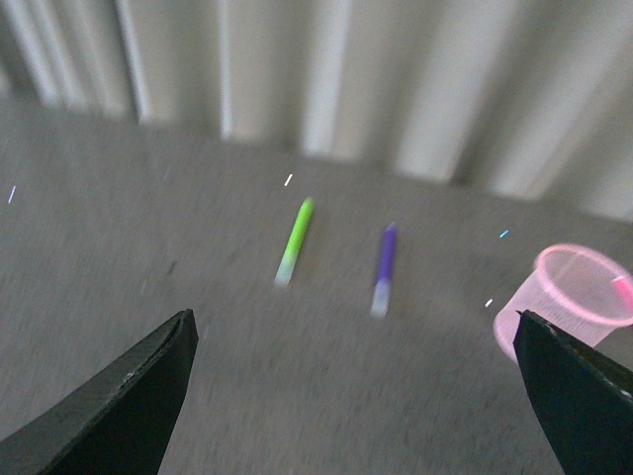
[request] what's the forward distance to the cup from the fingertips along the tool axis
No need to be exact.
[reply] 9 inches.
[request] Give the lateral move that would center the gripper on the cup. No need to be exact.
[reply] Right by 10 inches.
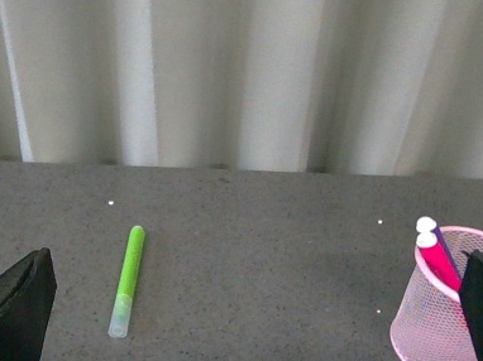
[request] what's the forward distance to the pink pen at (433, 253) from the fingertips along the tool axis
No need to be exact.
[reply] 8 inches.
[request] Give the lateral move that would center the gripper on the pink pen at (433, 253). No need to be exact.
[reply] Right by 6 inches.
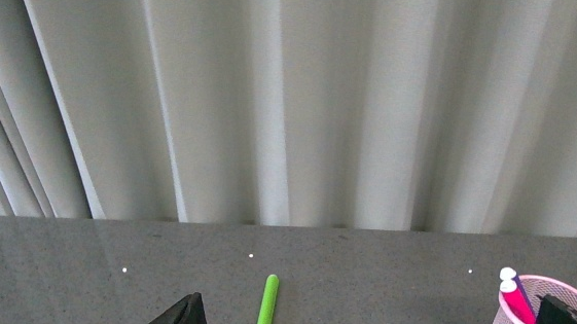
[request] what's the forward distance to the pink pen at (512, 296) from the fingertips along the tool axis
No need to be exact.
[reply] 8 inches.
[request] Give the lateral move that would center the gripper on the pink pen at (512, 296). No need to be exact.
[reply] Right by 6 inches.
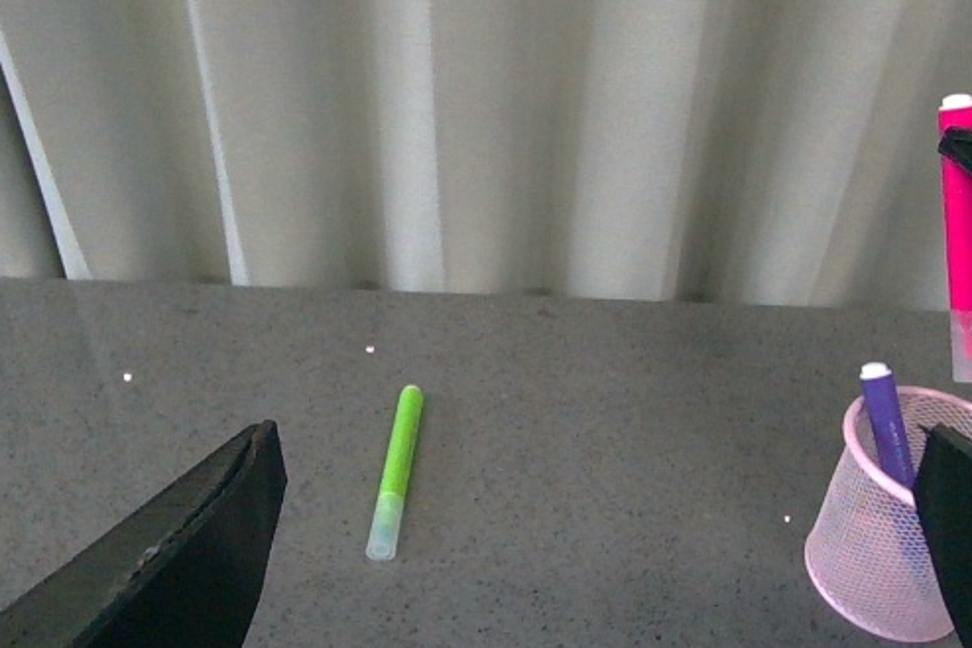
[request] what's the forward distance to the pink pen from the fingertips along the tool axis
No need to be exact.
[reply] 8 inches.
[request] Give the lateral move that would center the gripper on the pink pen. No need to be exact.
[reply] Right by 6 inches.
